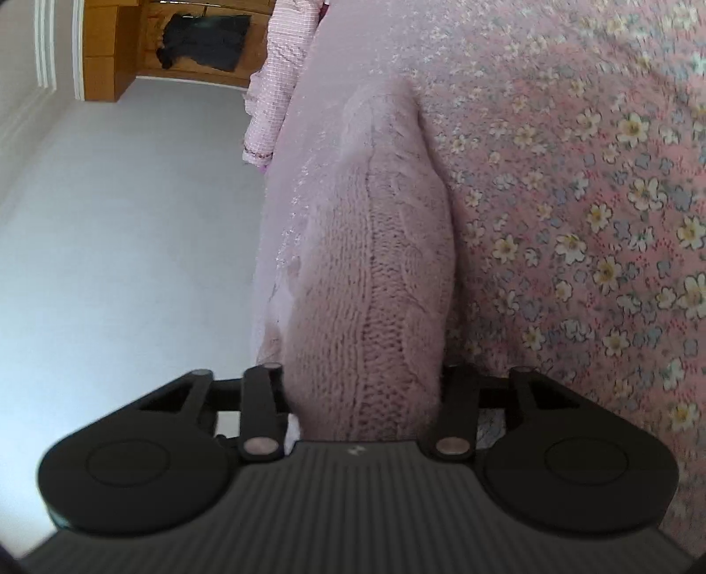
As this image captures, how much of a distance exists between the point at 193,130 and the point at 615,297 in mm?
3267

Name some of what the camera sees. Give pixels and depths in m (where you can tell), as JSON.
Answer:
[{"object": "wooden wardrobe", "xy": [146, 49], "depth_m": 2.302}, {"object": "pink knitted garment", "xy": [380, 274]}, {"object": "floral bedspread", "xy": [574, 199], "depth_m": 0.098}]

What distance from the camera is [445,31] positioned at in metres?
0.181

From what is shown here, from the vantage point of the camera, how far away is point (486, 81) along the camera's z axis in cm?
14.4

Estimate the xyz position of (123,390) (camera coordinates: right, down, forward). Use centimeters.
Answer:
(-135.8, 64.9, 146.9)

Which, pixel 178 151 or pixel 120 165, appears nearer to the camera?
pixel 120 165

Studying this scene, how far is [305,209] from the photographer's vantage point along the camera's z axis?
0.474m

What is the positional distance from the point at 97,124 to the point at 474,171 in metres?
3.550

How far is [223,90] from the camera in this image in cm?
301.8

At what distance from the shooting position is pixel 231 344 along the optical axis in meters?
1.953

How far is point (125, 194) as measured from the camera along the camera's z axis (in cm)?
202.5

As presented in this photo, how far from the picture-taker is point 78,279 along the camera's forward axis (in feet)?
5.249

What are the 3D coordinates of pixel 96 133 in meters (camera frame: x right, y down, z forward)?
(-2.428, -1.342, 2.116)

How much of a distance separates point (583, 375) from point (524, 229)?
6.2 centimetres

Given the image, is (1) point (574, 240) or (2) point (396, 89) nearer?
(1) point (574, 240)

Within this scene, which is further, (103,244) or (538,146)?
(103,244)

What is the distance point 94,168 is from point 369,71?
9.390 ft

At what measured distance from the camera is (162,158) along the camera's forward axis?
2310mm
